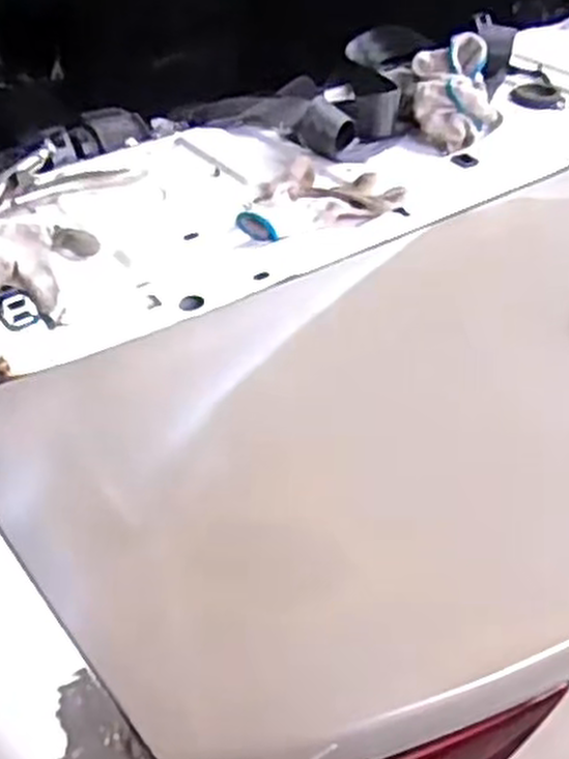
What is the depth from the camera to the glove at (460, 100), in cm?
98.4
